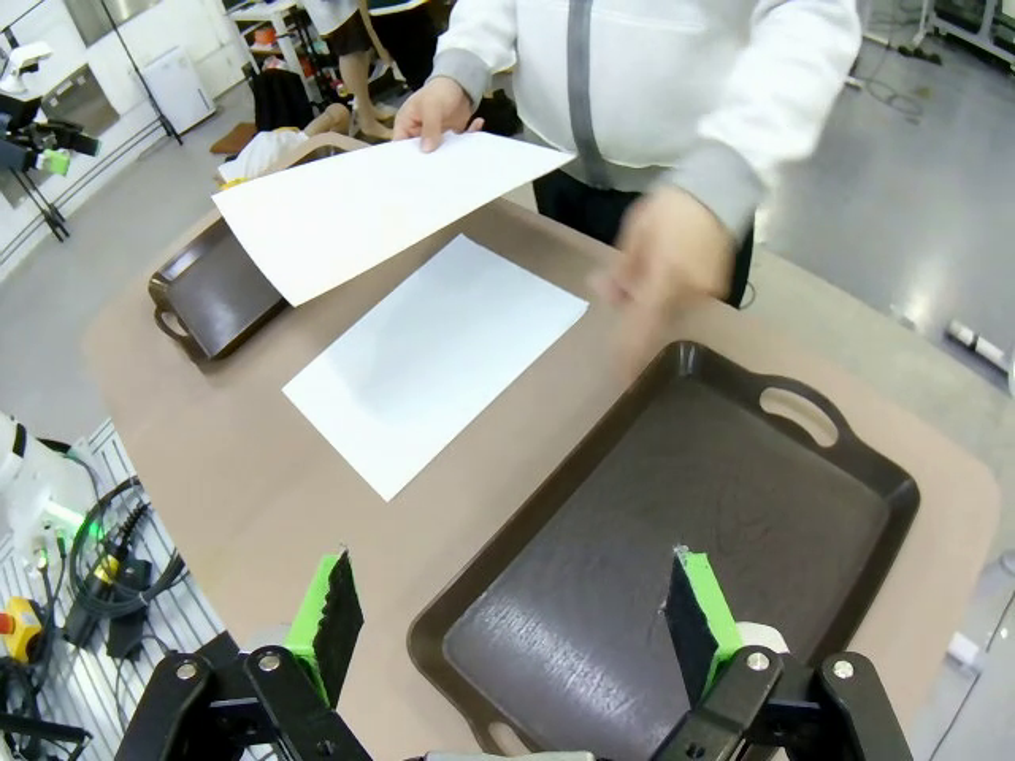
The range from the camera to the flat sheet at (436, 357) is 616 mm.
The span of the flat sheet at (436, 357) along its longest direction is 299 mm.
